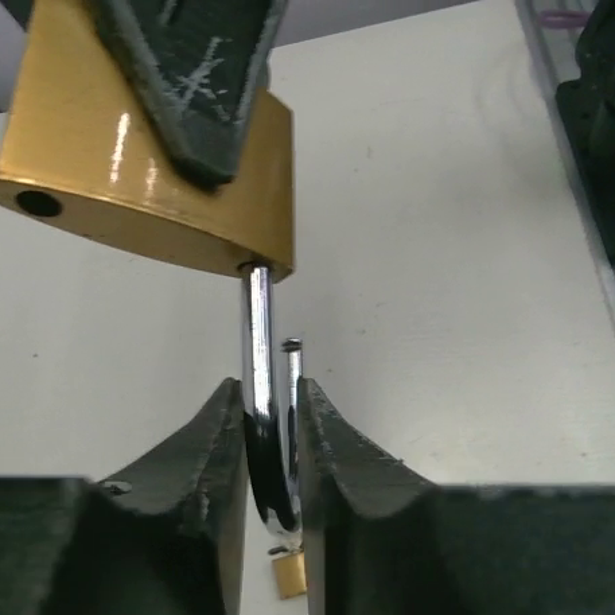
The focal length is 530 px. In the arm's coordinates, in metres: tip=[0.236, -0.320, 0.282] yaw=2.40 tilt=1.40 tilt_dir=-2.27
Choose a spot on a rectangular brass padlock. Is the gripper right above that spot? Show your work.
Rectangular brass padlock: pixel (291, 582)
Where the gripper would land: (272, 392)
Offset right in the picture ~ -0.057 m (as if seen from straight overhead; perspective puts the point's pixel right of the landing spot)
Offset up in the picture ~ -0.032 m
Picture right, in the arm's axes = (cos(yaw), sin(yaw)) = (cos(2.40), sin(2.40)) = (-0.737, 0.675)
Picture up, in the arm's axes = (-sin(yaw), cos(yaw)) = (-0.675, -0.737)
Move = offset right * picture right + offset up * picture up = -0.057 * (-0.737, 0.675) + (-0.032) * (-0.675, -0.737) = (0.064, -0.015) m
Goal = tip + move = (0.236, -0.320) + (0.064, -0.015) = (0.300, -0.335) m
Distance to move = sqrt(0.064**2 + (-0.015)**2) = 0.066 m
Lined up (within 0.02 m)? 0.066 >= 0.02, so no
